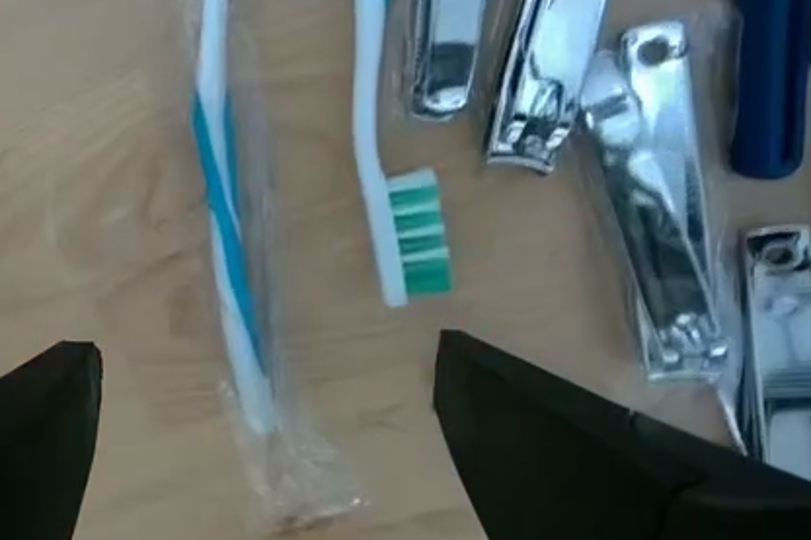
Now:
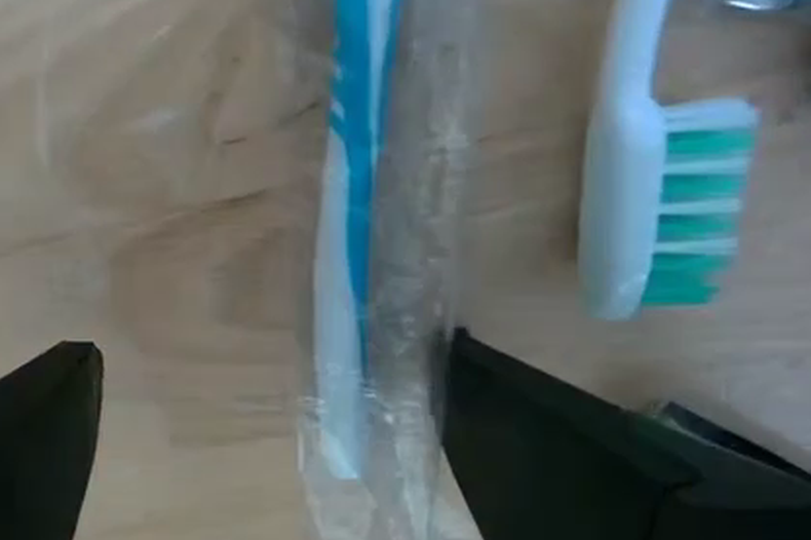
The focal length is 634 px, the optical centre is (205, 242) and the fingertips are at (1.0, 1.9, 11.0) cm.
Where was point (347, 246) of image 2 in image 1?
[230, 281]
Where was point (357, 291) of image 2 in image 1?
[243, 308]
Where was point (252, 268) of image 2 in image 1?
[186, 298]
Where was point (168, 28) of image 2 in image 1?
[117, 161]
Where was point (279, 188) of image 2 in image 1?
[193, 247]
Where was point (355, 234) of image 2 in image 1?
[233, 273]
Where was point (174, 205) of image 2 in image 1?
[134, 264]
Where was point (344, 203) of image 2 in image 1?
[222, 255]
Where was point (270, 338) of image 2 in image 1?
[205, 342]
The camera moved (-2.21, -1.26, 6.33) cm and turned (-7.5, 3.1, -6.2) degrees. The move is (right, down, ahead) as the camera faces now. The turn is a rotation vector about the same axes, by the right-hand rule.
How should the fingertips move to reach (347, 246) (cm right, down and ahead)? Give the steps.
Match in image 1: (230, 281)
Lens distortion: small
Corrected for the turn = (230, 281) rotated by (7.5, -3.1, 6.2) degrees = (196, 199)
Parallax in x = 196 − 347 = -151 px
Pixels from centre = 196 − 205 = -9 px
Depth = (focal length × move right − pixels from centre × move ahead) / parallax = (634 × (-2.21) − (-9) × 6.33) / (-151) = (-1401.14 − (-56.97)) / (-151) = -1344.17 / (-151) = 8.9 cm
Right of the camera = (x − centre x) × depth / focal length = (347 − 205) × 8.9 / 634 = 2.0 cm
Down from the camera = (y − centre y) × depth / focal length = (246 − 242) × 8.9 / 634 = 0.1 cm
From the fingertips = (right, down, depth) − fingertips = (2.0, 0.1, 8.9) − (1.0, 1.9, 11.0) = (1.0, -1.8, -2.1) cm
Would closing now pinch that exact spot? no
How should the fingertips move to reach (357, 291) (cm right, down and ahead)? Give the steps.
Match in image 1: (243, 308)
Lens distortion: small
Corrected for the turn = (243, 308) rotated by (7.5, -3.1, 6.2) degrees = (206, 227)
Parallax in x = 206 − 357 = -151 px
Pixels from centre = 206 − 205 = 1 px
Depth = (focal length × move right − pixels from centre × move ahead) / parallax = (634 × (-2.21) − 1 × 6.33) / (-151) = (-1401.14 − 6.33) / (-151) = -1407.47 / (-151) = 9.3 cm
Right of the camera = (x − centre x) × depth / focal length = (357 − 205) × 9.3 / 634 = 2.2 cm
Down from the camera = (y − centre y) × depth / focal length = (291 − 242) × 9.3 / 634 = 0.7 cm
From the fingertips = (right, down, depth) − fingertips = (2.2, 0.7, 9.3) − (1.0, 1.9, 11.0) = (1.2, -1.2, -1.7) cm
Would closing now pinch that exact spot? maybe
